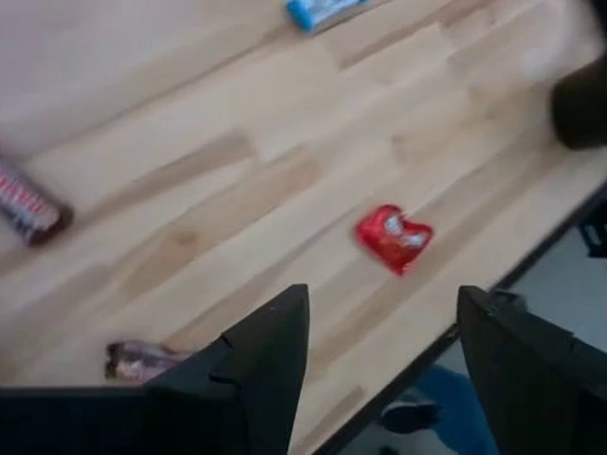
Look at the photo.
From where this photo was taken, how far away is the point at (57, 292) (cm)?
35.8 centimetres
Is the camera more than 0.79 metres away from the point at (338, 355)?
no
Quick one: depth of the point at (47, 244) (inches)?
14.0 inches
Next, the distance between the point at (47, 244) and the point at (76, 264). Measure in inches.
1.0 inches
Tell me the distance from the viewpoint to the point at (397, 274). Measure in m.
0.461 metres
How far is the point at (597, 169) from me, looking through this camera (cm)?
58.2 centimetres
